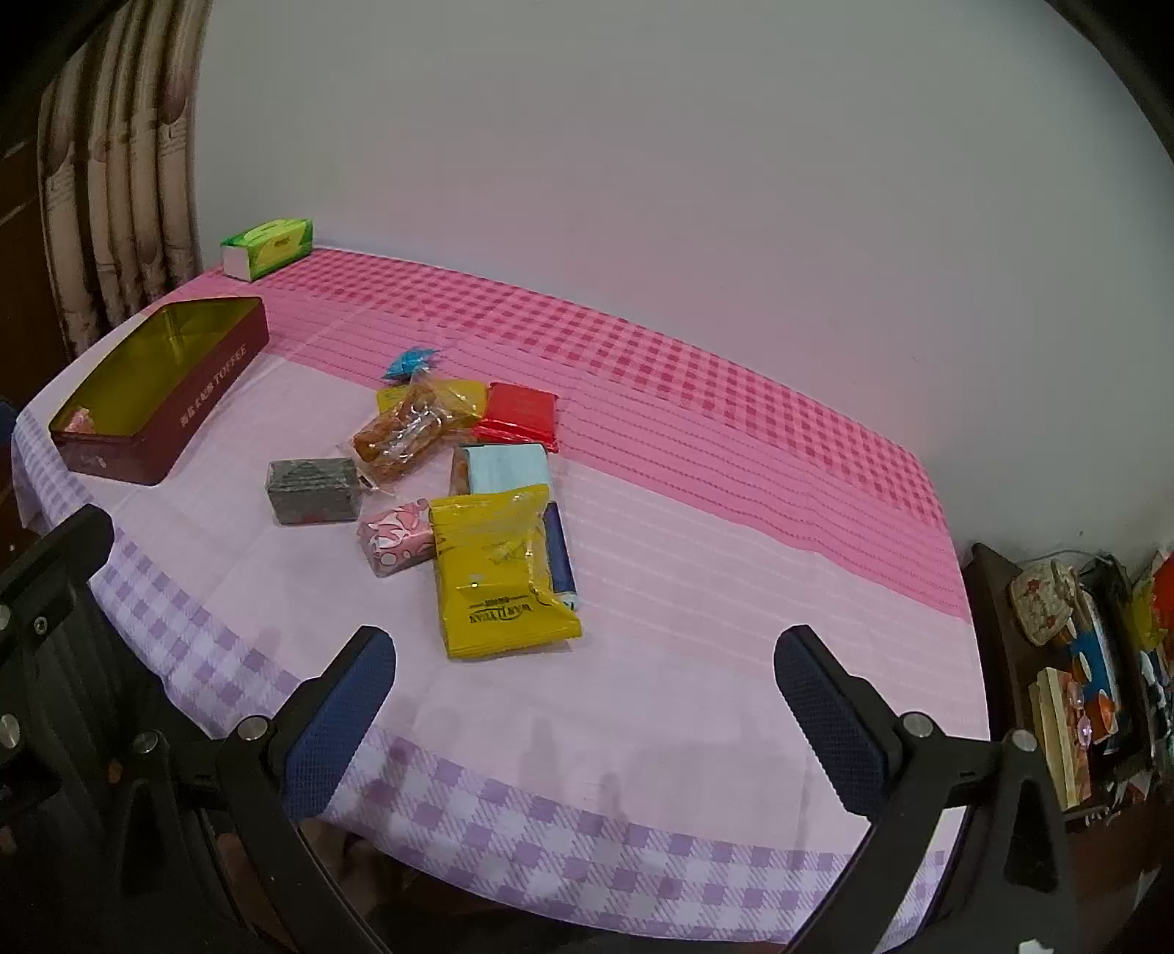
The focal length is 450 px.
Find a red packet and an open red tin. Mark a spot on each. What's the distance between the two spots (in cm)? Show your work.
Red packet: pixel (517, 414), depth ~ 33.5 cm
Open red tin: pixel (209, 397), depth ~ 29.7 cm
Difference across the image ~ 29.2 cm
Depth difference = 33.5 - 29.7 = 3.8 cm
Distance = sqrt(difference across the image**2 + depth difference**2) = sqrt(29.2**2 + 3.8**2) = 29.4 cm
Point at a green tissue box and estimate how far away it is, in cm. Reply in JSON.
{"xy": [268, 246], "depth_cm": 47.1}
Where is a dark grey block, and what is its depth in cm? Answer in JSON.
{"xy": [311, 489], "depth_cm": 24.5}
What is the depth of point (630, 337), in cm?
53.0
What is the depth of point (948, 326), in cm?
40.8
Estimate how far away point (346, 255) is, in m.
0.57
